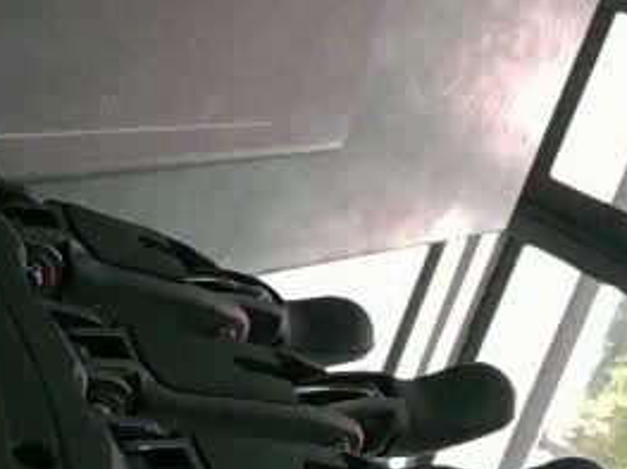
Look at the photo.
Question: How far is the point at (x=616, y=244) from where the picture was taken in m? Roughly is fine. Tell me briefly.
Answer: Around 2.2m.

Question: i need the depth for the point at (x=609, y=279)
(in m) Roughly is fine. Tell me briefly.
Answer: Approximately 2.2m.

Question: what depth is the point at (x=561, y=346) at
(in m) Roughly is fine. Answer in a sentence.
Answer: That's 2.2m.

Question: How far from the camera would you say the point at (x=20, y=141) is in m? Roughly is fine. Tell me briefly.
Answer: Somewhere near 0.3m.

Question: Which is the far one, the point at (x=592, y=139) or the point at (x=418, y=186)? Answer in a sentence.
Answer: The point at (x=592, y=139) is farther.

